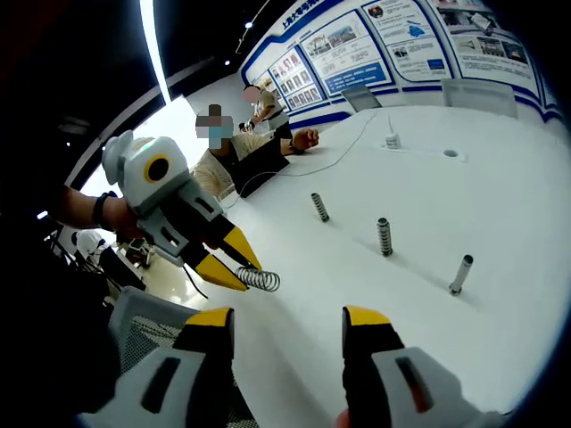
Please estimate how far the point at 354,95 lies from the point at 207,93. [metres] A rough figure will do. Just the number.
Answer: 3.73
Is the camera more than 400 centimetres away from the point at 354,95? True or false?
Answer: False
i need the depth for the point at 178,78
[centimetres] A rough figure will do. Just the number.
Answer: 236
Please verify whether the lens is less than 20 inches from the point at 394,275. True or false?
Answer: True
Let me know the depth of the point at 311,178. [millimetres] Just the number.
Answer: 510
